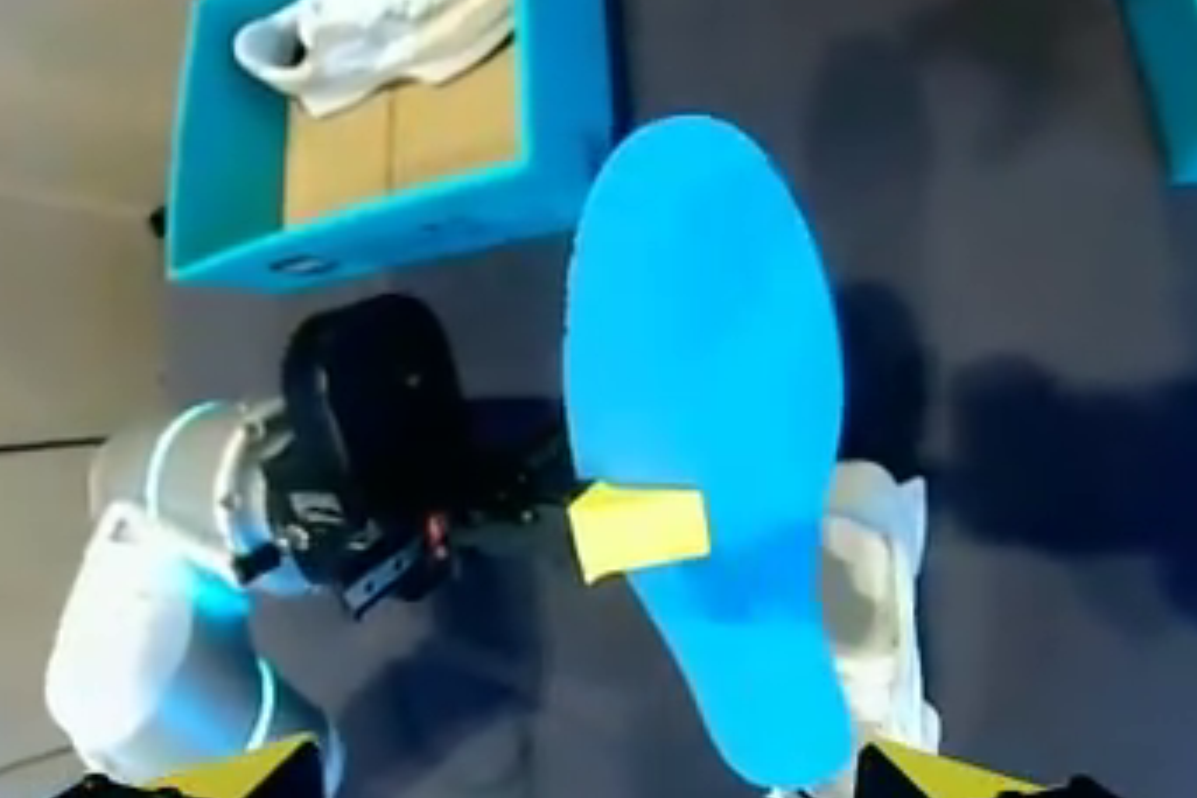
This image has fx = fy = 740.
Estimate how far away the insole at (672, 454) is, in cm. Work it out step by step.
True size ≈ 8.4 cm
Edges: (573, 457), (839, 450)
Apparent size = √((839 - 573)² + (457 - 450)²) = 266 px
Distance = focal length · true size / apparent size = 740 · 8.4 / 266 = 23.4 cm
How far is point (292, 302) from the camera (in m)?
0.673
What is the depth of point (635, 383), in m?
0.224
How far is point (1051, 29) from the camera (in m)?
0.374
